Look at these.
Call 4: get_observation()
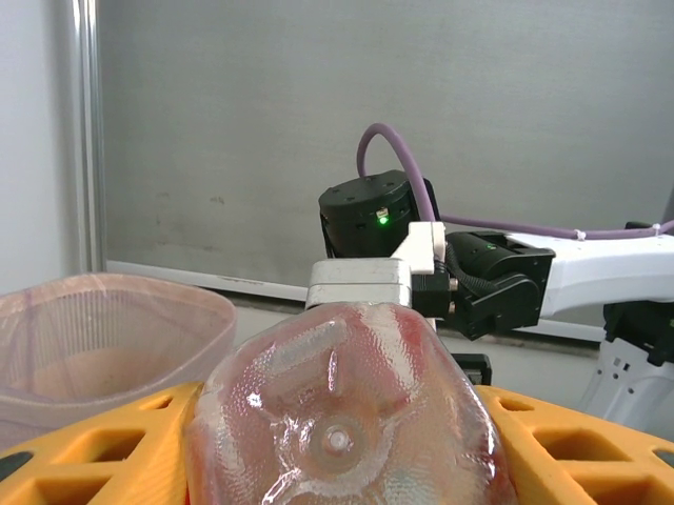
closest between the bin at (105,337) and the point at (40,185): the bin at (105,337)
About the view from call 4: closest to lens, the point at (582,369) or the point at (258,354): the point at (258,354)
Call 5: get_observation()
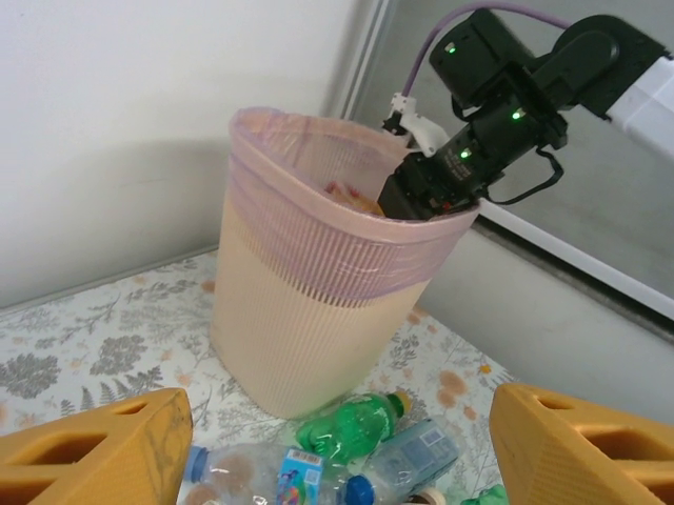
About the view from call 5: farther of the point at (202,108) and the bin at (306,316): the point at (202,108)
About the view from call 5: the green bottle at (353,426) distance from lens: 0.466 metres
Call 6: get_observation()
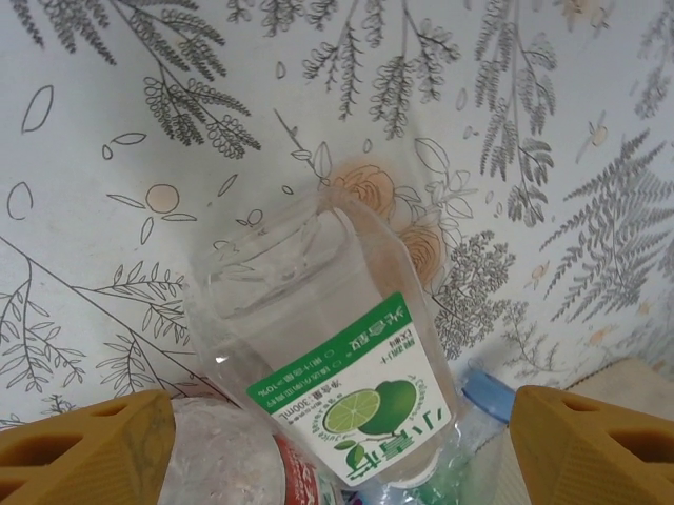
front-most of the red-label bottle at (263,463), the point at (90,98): the point at (90,98)
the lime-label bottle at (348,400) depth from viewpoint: 0.138 metres
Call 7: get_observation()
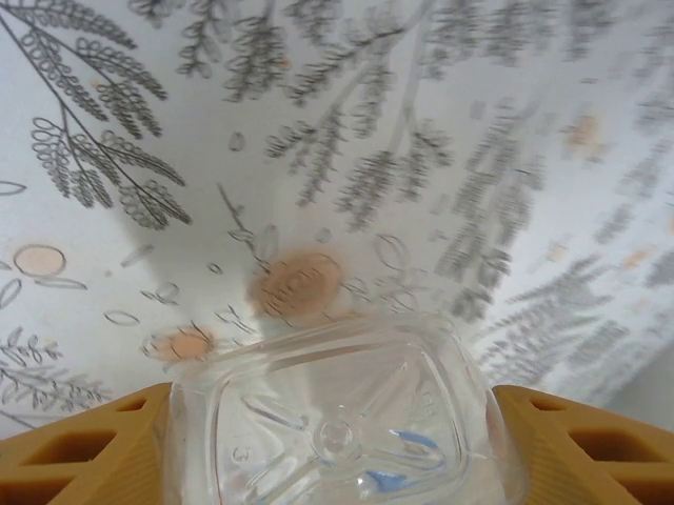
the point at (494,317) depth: 0.194 metres
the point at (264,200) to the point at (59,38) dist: 0.048 metres
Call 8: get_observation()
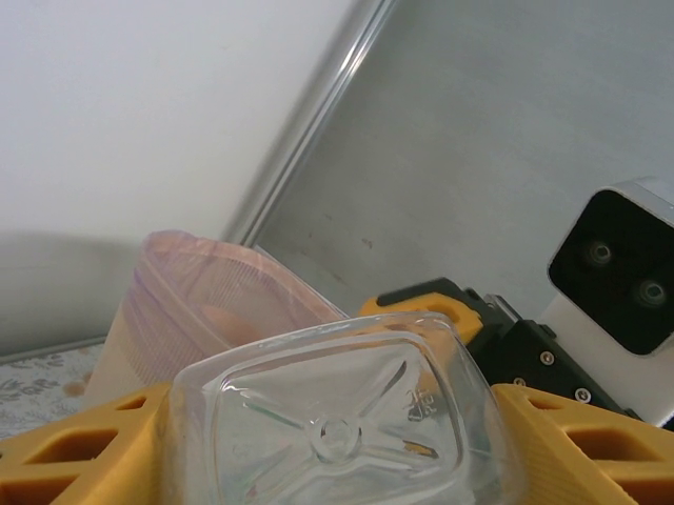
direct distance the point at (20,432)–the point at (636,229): 0.654 metres
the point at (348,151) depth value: 0.879 metres
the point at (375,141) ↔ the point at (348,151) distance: 0.062 metres
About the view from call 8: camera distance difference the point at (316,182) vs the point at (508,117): 0.153 metres
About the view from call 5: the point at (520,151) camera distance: 0.373 metres
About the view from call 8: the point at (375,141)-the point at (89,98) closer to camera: the point at (89,98)
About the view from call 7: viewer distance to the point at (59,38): 0.063 metres
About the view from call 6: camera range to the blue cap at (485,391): 0.228 metres
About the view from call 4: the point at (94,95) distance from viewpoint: 0.719 metres
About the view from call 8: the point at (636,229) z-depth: 0.129 metres
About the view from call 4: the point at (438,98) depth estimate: 0.700 metres
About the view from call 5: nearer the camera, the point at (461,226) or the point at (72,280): the point at (461,226)
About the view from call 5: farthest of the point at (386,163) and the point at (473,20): the point at (386,163)
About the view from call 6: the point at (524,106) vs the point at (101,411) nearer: the point at (101,411)
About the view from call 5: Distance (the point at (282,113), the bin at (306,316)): 0.246 metres
